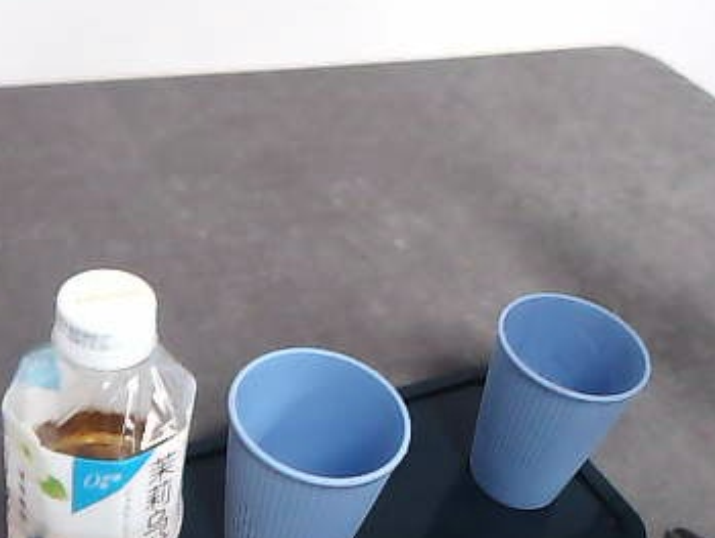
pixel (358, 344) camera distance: 62.8 cm.
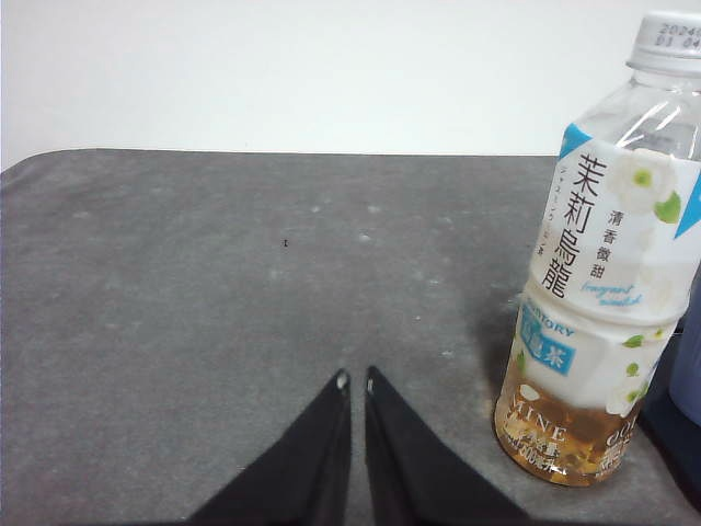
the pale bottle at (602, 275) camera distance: 19.5 cm.
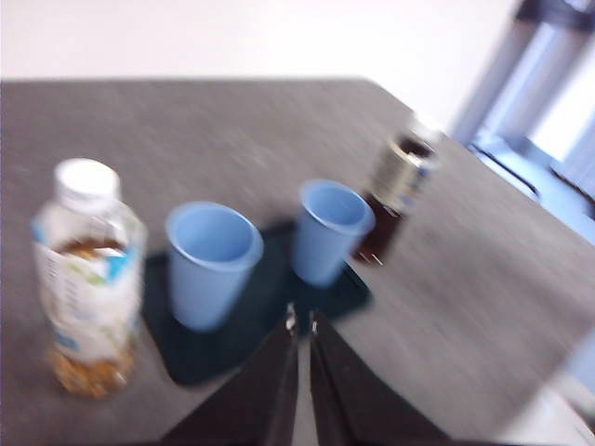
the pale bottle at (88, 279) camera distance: 27.0 cm.
